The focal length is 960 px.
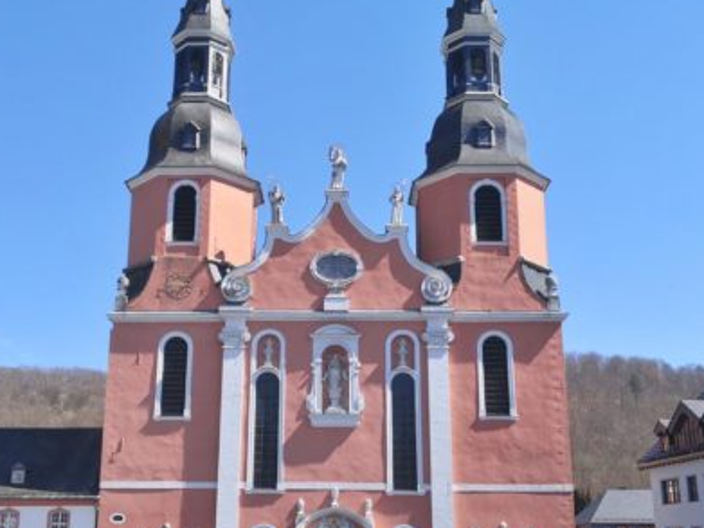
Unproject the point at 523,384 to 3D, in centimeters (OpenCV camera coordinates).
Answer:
(604, 426, 3393)

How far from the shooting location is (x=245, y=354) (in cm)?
3423

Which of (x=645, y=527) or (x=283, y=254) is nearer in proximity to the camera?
(x=283, y=254)

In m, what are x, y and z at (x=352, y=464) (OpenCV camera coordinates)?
(0.00, 6.86, 32.88)

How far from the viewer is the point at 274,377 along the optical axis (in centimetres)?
3415

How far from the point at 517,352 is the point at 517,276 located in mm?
2945

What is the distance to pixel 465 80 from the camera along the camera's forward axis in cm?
3971

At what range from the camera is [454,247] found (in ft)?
120

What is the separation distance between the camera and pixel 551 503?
107ft

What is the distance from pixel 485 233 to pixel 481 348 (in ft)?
15.5

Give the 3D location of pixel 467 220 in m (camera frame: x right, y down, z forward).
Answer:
(4.37, -1.63, 36.53)

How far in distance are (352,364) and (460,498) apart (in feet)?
19.4

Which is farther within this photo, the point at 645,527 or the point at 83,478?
the point at 645,527

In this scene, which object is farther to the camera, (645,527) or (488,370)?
(645,527)

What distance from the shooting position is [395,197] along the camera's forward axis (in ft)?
119

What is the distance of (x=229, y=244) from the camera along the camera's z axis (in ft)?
123

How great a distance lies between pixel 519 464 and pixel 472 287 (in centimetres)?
659

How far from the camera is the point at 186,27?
4078cm

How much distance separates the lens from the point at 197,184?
121ft

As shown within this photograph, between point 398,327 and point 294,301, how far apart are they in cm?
390

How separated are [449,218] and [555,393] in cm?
785
